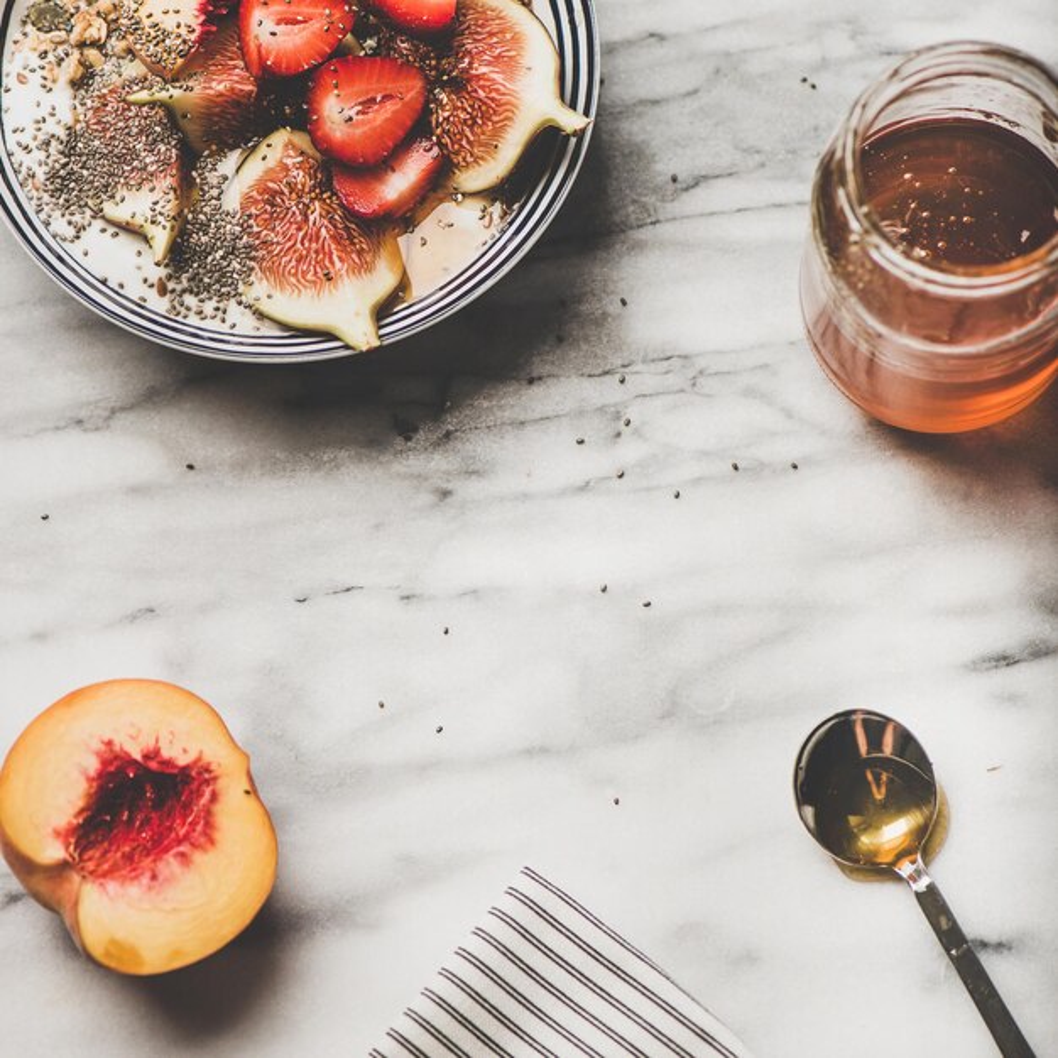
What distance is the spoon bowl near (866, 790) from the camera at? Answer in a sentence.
The depth of the spoon bowl near (866, 790) is 45.9 cm.
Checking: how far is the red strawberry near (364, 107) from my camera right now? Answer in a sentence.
The red strawberry near (364, 107) sits 45.4 cm from the camera.
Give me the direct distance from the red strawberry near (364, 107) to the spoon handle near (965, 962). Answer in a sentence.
The straight-line distance between the red strawberry near (364, 107) and the spoon handle near (965, 962) is 24.8 cm.
